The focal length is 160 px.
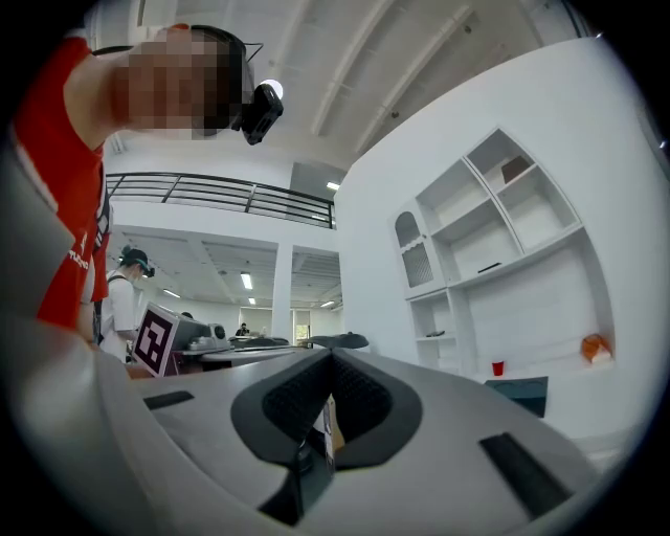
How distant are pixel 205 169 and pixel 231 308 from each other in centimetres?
499.1

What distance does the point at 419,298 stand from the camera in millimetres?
847

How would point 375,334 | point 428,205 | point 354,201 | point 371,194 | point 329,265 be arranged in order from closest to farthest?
point 428,205
point 375,334
point 371,194
point 354,201
point 329,265

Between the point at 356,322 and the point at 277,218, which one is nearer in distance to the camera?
the point at 356,322

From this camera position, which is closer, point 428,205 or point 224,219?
point 428,205

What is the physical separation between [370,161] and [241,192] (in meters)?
2.193

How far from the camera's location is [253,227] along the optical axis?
2.040 m

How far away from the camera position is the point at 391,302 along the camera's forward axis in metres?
1.364

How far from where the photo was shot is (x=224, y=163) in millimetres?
2585

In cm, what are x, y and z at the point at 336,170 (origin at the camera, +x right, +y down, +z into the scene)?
(1.0, -232.7, 345.5)

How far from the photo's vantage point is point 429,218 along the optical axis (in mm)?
888

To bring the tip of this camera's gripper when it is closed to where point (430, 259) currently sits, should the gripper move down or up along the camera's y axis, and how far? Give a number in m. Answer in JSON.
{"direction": "up", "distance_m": 0.094}

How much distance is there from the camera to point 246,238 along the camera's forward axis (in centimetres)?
195.6

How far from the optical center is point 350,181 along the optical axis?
244.6 centimetres

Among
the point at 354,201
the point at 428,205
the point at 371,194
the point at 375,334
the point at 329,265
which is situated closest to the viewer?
the point at 428,205

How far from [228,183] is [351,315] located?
10.037ft

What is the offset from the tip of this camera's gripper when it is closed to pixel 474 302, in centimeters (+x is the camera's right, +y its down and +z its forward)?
(79.0, 14.8, 60.5)

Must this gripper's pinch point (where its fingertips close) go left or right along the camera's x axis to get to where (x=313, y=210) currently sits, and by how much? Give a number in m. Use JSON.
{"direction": "left", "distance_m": 0.410}

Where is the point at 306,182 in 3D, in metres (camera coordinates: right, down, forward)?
(-0.716, -2.010, 3.481)

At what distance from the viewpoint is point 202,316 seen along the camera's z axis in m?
4.859

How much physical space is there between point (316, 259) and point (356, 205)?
1.233 meters

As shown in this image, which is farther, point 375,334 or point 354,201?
point 354,201

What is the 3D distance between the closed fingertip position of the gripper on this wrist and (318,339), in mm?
1363

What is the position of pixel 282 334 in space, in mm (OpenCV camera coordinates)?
(-625, 788, 1692)

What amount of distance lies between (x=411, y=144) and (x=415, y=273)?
130.4 centimetres

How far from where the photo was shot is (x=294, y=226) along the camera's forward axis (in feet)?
7.564

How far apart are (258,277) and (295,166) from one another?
2.875 m
